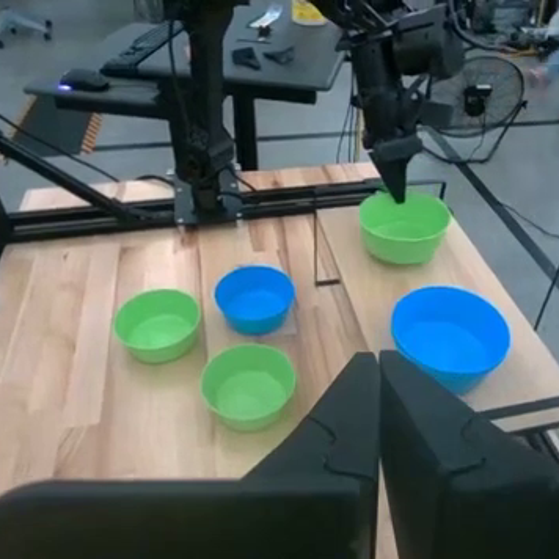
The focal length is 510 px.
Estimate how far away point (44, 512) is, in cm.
3.5
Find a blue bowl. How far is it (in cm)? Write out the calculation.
Pixel: (448, 324)
Opposite edges: (403, 297), (496, 367)
Size in the image = √((496 − 403)² + (367 − 297)²) = 116 px
Real size ≈ 12.0 cm
Depth = focal length × real size ÷ size in the image = 510 × 12.0 ÷ 116 = 52.8 cm
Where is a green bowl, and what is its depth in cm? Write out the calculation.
Pixel: (248, 376)
Opposite edges: (209, 406), (291, 365)
Size in the image = √((291 − 209)² + (406 − 365)²) = 92 px
Real size ≈ 11.6 cm
Depth = focal length × real size ÷ size in the image = 510 × 11.6 ÷ 92 = 64.3 cm
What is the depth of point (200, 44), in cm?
73.2
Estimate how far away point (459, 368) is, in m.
0.518
